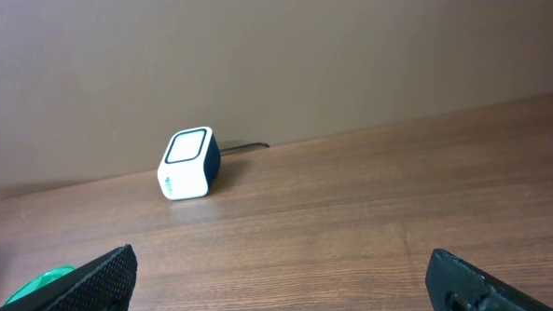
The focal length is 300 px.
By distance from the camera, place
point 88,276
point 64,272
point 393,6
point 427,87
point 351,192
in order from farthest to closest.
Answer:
point 427,87 > point 393,6 > point 351,192 > point 64,272 > point 88,276

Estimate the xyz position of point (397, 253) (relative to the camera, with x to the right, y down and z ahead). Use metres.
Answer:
(0.127, 0.103, 0.314)

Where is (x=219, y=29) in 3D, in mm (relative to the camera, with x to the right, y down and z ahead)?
(-103, -229, 546)

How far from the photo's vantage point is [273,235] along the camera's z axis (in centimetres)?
39.1

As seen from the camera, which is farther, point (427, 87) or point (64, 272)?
point (427, 87)

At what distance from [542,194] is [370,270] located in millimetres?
219

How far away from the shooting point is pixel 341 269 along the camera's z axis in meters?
0.315

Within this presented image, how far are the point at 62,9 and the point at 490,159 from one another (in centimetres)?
75.8

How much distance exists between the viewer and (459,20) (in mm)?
499

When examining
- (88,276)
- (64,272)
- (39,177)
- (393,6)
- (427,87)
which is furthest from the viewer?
(39,177)

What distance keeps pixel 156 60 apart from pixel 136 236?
13.05 inches

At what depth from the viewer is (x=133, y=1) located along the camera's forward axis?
0.537 meters

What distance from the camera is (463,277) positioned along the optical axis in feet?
0.249

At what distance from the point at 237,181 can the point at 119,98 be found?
316mm

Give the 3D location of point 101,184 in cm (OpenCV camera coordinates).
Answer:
(-40.1, 6.7, 69.8)

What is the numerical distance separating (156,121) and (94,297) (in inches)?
24.39

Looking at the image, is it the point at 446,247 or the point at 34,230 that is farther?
the point at 34,230

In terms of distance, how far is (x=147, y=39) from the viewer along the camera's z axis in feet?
1.861

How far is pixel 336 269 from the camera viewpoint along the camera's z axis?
0.317 m

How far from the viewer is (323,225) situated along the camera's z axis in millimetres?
383

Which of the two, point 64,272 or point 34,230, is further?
point 34,230

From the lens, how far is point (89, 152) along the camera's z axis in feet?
2.302

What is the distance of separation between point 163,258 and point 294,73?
38.4 cm
